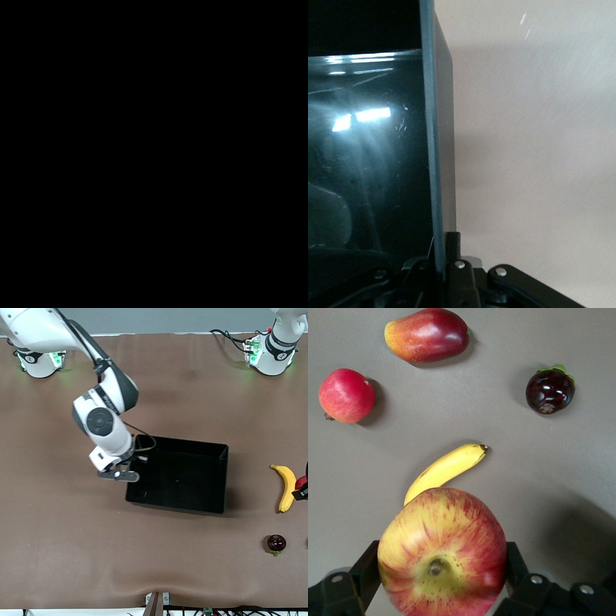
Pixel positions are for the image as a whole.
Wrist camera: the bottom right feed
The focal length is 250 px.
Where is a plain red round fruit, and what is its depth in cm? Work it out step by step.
Location: (347, 394)
Endpoints: (340, 421), (354, 371)
Span in the image = sqrt((354 - 340)^2 + (421 - 371)^2) = 52 px
Real span: about 7.7 cm
Depth = focal length * real span / span in the image = 250 * 7.7 / 52 = 37.0 cm
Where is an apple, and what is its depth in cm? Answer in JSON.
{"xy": [442, 555], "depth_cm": 12.3}
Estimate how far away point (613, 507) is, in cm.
37.6
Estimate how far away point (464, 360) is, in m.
0.375
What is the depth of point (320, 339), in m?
0.409
